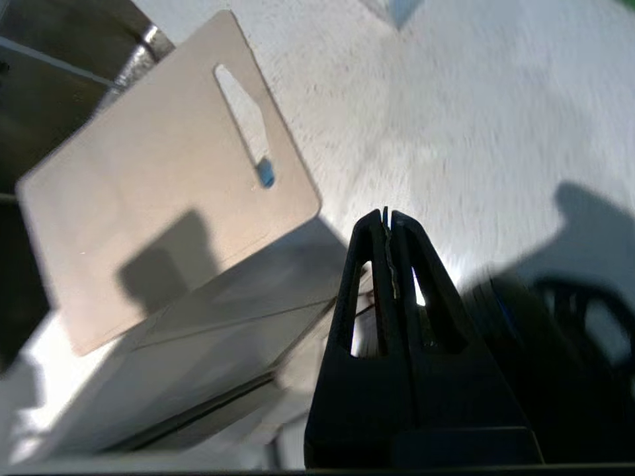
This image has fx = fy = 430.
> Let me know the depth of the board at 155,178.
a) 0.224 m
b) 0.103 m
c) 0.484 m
c)
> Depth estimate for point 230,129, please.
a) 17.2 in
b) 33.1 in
a)
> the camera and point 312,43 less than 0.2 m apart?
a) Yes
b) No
b)
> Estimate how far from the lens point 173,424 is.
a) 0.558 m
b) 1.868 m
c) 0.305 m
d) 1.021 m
d)
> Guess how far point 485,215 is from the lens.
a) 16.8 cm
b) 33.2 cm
b)
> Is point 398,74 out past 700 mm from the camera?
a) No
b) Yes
a)
